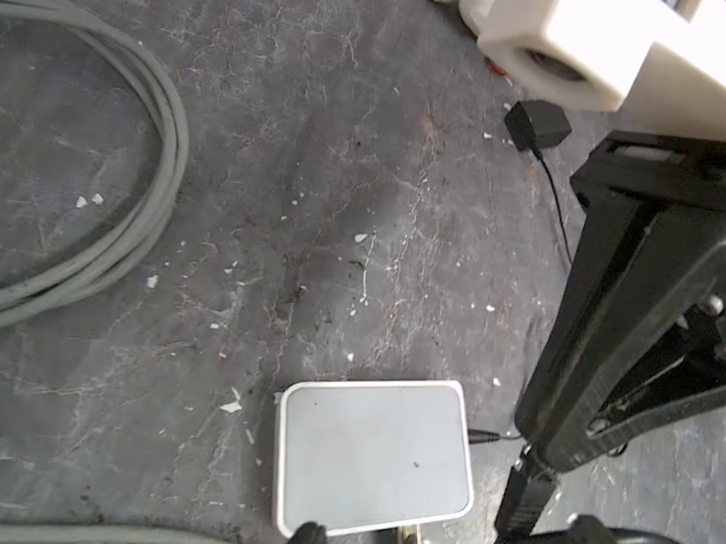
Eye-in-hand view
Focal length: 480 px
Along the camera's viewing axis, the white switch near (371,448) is 10.1 in out.
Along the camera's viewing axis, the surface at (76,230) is 11.1 in out.
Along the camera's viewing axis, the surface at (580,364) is 5.2 in out.
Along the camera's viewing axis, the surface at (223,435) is 10.3 in out.
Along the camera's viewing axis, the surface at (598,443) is 5.3 in out.
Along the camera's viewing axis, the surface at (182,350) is 10.7 in out.
